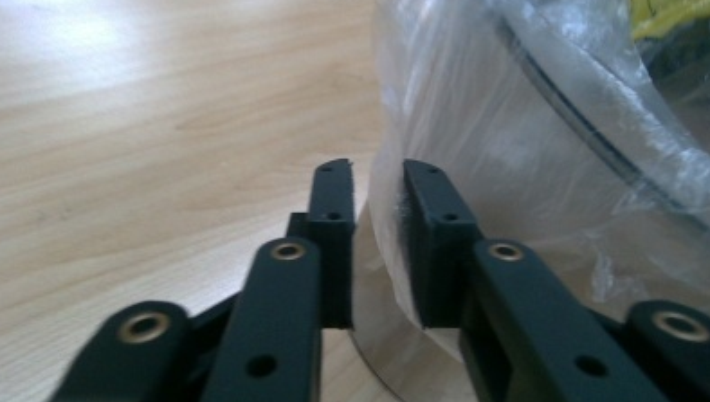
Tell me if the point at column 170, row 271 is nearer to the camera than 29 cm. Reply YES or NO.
YES
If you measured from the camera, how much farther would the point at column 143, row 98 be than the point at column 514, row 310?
18.2 cm
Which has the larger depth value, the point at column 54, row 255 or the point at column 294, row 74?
The point at column 294, row 74
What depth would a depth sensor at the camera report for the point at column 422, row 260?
8.7 cm
